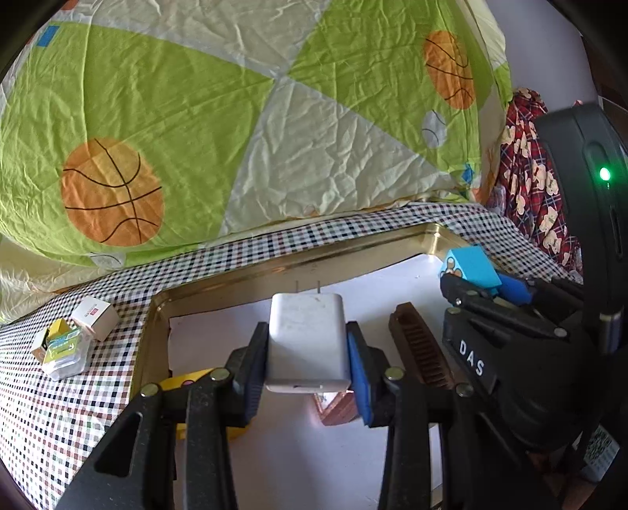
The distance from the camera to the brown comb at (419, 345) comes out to 150 mm.
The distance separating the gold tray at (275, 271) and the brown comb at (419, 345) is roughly 132 mm.
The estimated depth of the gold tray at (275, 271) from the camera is 208 mm.
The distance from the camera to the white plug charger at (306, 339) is 105 mm.
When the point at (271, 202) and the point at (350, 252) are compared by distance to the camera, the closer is the point at (350, 252).
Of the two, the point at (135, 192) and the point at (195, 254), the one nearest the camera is the point at (135, 192).
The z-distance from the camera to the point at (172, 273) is 290 mm.
